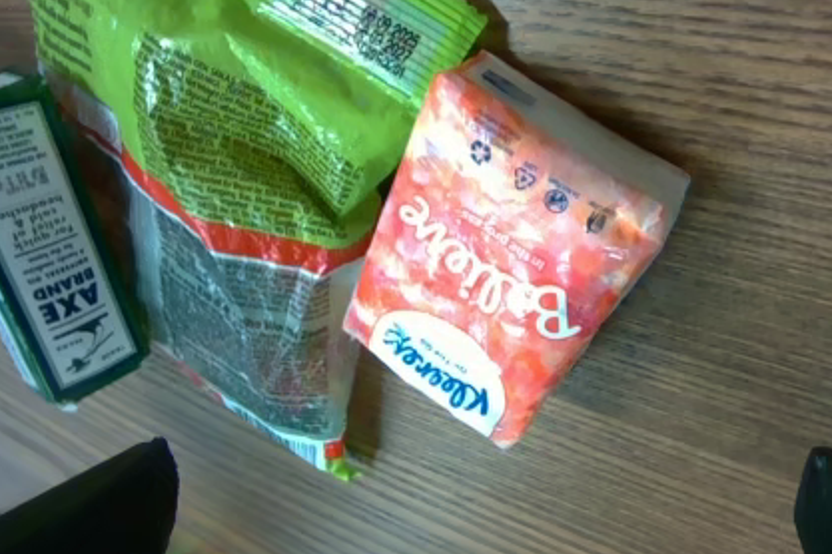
The end effector points straight at the tissue pack @ (503, 252) after shifting 0.1 inches right and 0.6 inches up.
